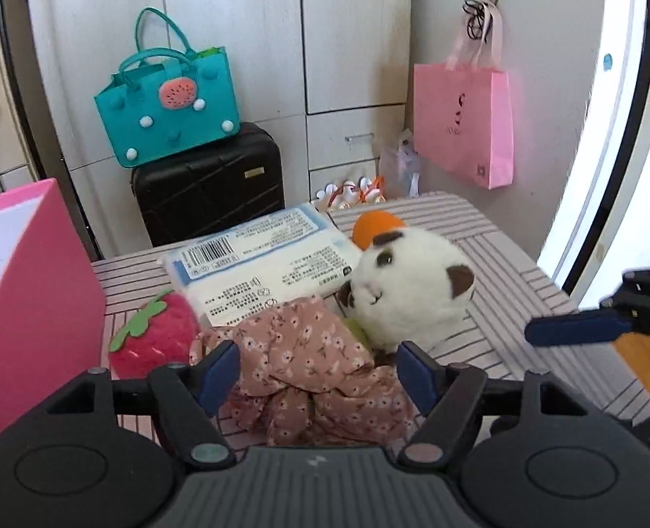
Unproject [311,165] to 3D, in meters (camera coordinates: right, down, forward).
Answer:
(-0.039, -0.296, 1.070)

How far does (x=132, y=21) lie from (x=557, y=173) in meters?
0.973

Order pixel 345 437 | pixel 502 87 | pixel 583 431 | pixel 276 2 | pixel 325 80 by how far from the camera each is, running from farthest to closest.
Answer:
pixel 325 80 → pixel 276 2 → pixel 502 87 → pixel 345 437 → pixel 583 431

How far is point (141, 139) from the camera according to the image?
663mm

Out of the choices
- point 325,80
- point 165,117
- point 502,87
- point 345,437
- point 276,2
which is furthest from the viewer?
point 325,80

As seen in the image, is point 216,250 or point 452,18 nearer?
point 216,250

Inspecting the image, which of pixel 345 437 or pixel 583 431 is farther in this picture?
pixel 345 437

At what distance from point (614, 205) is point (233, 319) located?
2.558 ft

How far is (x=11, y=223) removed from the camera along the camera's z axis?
17.6 cm

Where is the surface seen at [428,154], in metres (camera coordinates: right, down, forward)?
(0.266, -0.280, 0.883)

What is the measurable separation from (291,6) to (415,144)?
0.491 metres

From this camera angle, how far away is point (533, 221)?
2.233 feet

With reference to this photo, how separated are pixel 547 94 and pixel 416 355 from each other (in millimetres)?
679

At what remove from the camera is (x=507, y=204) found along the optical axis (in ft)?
2.456

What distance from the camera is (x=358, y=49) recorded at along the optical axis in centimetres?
88.3

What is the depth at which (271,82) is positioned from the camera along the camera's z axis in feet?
2.824

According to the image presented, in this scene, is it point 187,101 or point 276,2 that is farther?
point 276,2

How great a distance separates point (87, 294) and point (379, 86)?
99.7 centimetres

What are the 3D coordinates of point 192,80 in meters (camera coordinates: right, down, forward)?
(-0.261, -0.365, 0.624)

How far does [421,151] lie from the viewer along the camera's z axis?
906 mm

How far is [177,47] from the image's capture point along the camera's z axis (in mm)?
708

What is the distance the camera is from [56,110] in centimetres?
65.8

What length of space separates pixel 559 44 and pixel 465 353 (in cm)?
62.4
